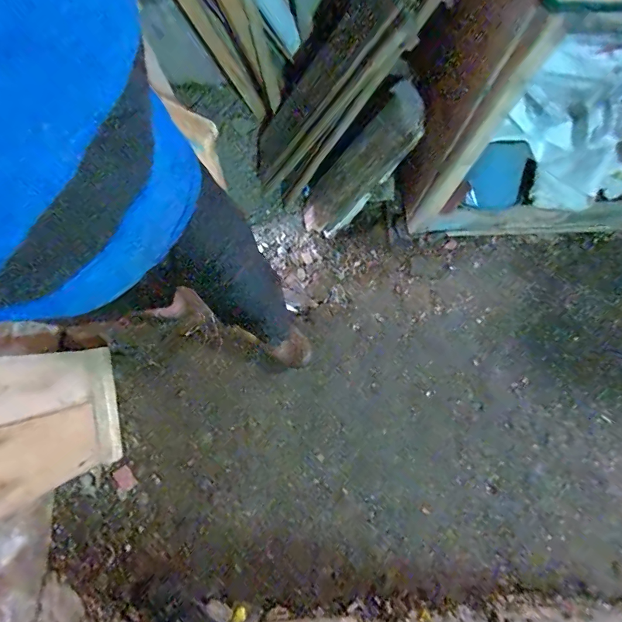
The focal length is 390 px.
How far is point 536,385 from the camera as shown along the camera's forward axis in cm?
125.4

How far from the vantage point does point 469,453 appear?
3.933 ft

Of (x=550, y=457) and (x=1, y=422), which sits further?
(x=550, y=457)

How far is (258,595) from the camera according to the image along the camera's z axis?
109.4cm

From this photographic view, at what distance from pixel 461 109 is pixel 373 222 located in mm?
464

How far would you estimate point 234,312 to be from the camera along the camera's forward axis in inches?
51.60

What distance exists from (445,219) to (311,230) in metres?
0.456

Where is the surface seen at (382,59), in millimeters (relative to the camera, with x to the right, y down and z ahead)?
(185, -652, 997)

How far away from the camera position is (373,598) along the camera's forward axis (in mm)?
1115

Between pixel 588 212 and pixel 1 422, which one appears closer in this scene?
pixel 1 422

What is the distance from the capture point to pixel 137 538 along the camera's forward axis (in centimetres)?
113.4

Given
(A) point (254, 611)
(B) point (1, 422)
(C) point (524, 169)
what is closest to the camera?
(B) point (1, 422)

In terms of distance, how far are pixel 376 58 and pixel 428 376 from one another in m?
0.926

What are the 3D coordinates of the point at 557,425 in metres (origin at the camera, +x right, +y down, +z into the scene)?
(0.768, 0.354, 1.210)

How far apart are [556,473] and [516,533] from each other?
0.217 m

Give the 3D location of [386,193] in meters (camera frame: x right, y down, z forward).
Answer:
(0.250, -0.389, 1.278)

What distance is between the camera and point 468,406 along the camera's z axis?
1.242 metres

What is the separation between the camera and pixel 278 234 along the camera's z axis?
55.73 inches

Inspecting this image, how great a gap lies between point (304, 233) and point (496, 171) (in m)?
0.664

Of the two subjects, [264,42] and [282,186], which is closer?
[264,42]

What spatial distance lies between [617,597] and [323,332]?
43.51 inches

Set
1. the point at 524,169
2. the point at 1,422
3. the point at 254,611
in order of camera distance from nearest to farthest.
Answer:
1. the point at 1,422
2. the point at 254,611
3. the point at 524,169

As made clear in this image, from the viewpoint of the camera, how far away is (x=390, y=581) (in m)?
1.113
